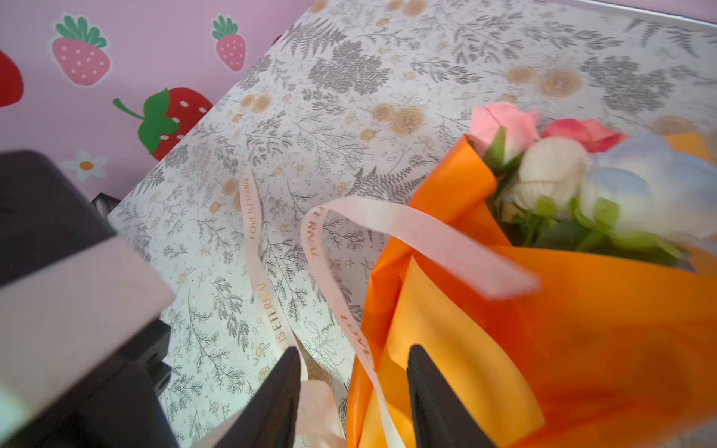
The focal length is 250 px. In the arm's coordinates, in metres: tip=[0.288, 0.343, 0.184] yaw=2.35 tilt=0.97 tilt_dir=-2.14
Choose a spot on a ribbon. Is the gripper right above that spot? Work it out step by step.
Ribbon: pixel (458, 248)
Going straight down, the gripper lands at: (390, 357)
Gap right in the image ≈ 0.052 m
Gap up in the image ≈ 0.061 m
Image right, in the arm's axes = (cos(yaw), sin(yaw)) = (cos(2.35), sin(2.35)) = (-0.703, 0.711)
Image up, in the arm's axes = (-sin(yaw), cos(yaw)) = (-0.711, -0.703)
Move = gap right × image right + gap up × image up = 0.052 × (-0.703, 0.711) + 0.061 × (-0.711, -0.703) = (-0.080, -0.006) m
Target = tip + move = (0.288, 0.343) + (-0.080, -0.006) = (0.208, 0.337) m
Length of the move = √((-0.080)² + (-0.006)²) = 0.080 m
Lined up (within 0.02 m)? 0.080 ≥ 0.02, so no
